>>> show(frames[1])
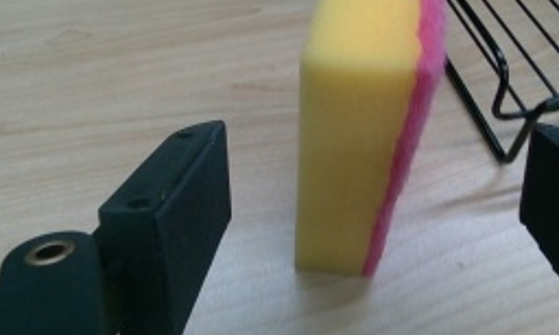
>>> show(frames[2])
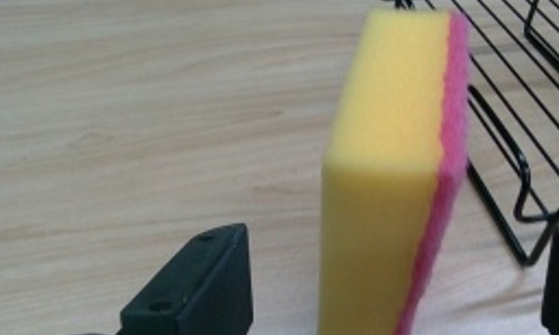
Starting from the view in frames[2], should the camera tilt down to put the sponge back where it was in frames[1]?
Yes.
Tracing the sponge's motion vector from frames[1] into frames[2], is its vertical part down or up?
Down.
